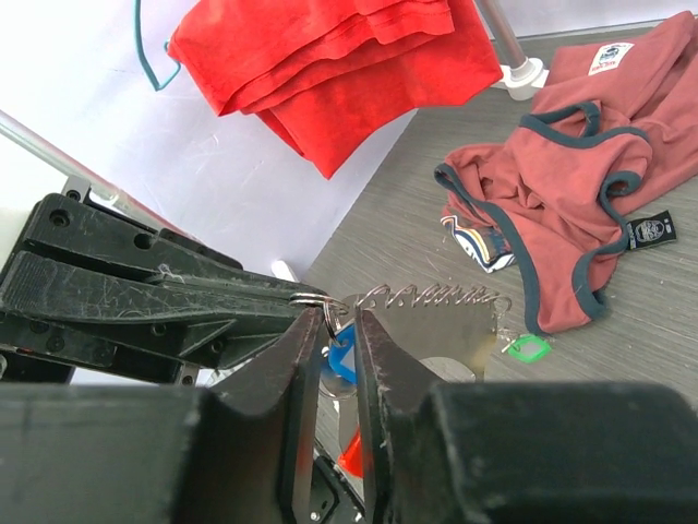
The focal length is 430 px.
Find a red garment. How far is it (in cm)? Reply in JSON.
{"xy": [323, 109], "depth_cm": 56.8}
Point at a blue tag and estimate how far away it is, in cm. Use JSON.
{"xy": [340, 357], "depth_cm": 16.2}
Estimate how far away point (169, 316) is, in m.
0.167
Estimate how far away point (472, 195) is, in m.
0.559
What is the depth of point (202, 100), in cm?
67.3
